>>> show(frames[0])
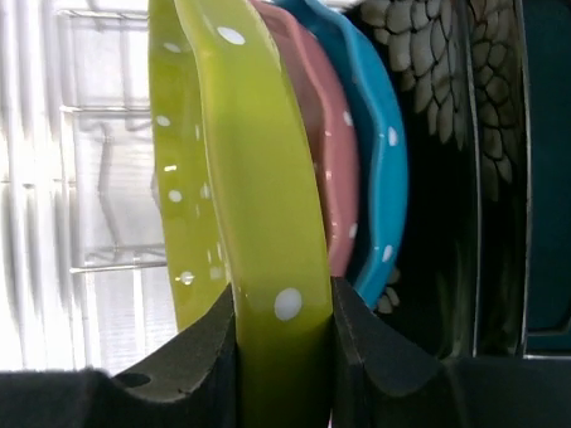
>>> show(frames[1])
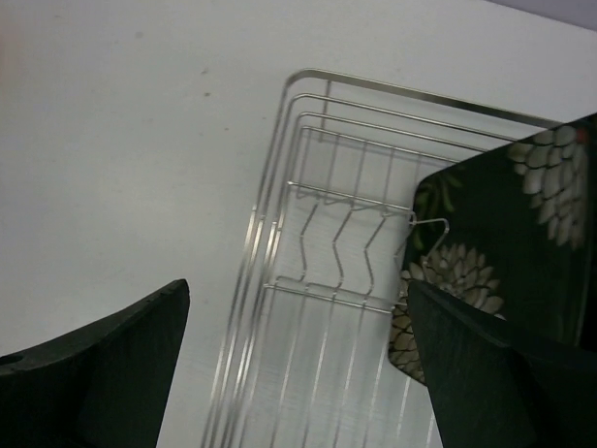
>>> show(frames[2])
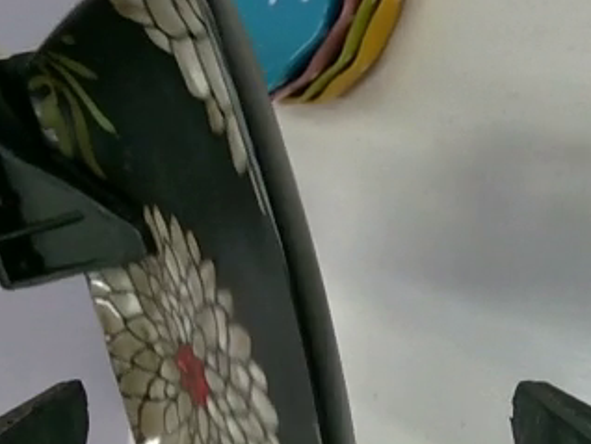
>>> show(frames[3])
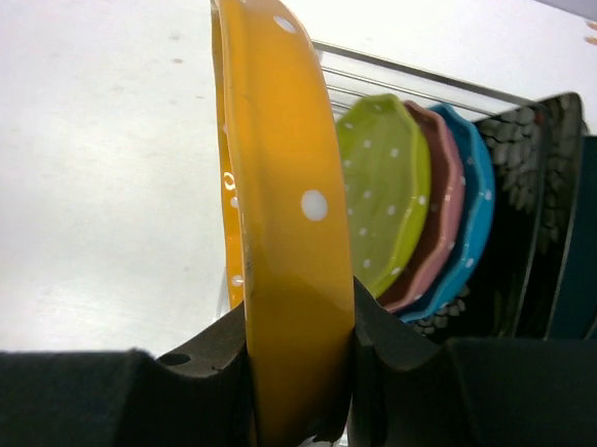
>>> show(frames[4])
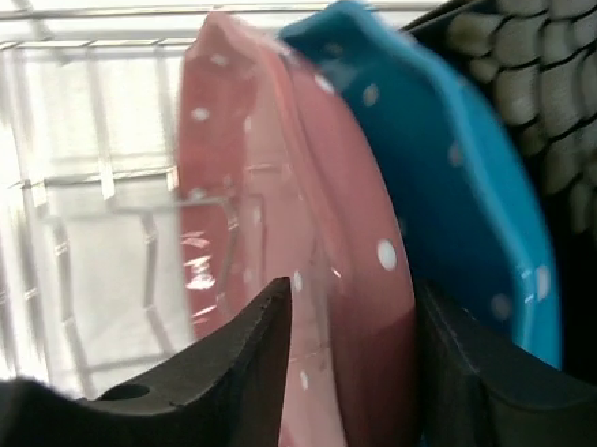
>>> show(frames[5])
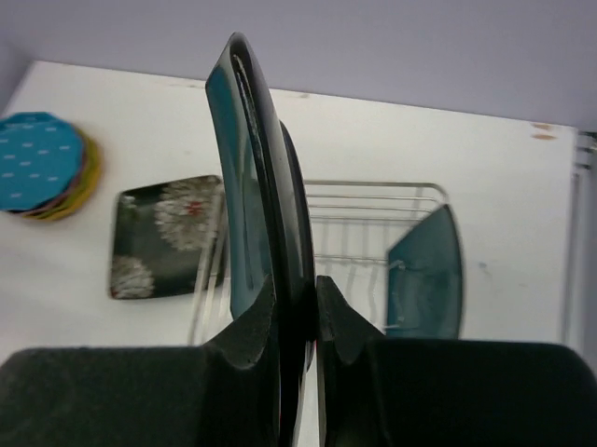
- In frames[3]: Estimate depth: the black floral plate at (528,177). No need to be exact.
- 28 cm.
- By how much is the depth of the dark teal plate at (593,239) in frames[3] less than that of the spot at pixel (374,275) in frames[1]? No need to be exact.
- 13 cm.
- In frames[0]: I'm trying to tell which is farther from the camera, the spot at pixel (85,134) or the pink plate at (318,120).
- The spot at pixel (85,134).
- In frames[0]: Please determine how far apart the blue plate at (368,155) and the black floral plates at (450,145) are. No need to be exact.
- 4 cm.
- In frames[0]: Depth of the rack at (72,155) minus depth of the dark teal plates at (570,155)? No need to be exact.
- 13 cm.
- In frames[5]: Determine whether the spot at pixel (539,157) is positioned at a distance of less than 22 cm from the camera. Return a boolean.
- False
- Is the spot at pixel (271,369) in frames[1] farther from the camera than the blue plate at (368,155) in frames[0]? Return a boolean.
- True
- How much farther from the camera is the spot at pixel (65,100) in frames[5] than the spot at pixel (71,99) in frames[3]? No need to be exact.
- 33 cm.
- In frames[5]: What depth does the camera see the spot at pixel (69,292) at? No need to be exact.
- 62 cm.
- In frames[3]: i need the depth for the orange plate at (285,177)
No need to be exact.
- 9 cm.
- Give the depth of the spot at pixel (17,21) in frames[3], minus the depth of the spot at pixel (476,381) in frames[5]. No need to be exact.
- 40 cm.
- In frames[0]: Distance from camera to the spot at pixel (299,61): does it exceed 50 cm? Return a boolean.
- False
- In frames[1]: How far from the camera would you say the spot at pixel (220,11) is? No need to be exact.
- 45 cm.
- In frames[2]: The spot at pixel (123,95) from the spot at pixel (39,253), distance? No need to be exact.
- 11 cm.
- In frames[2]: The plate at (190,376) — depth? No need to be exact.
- 28 cm.
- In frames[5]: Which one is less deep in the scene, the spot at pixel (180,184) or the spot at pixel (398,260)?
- The spot at pixel (398,260).
